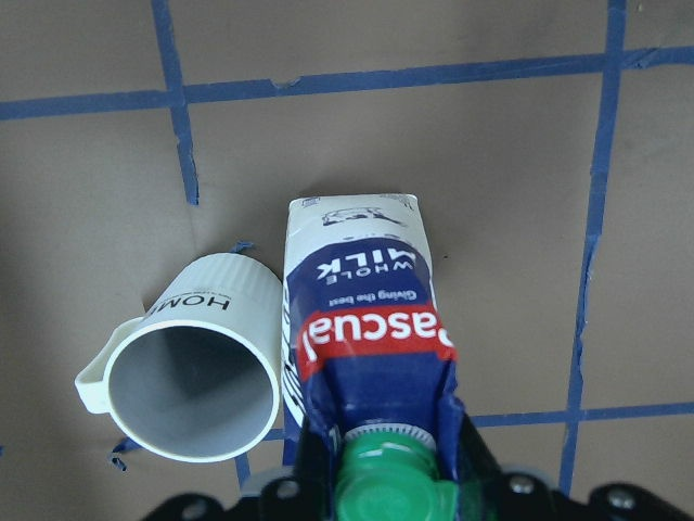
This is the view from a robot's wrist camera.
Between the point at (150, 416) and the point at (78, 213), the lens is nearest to the point at (150, 416).
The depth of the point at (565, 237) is 31cm.
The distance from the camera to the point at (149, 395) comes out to 27cm.
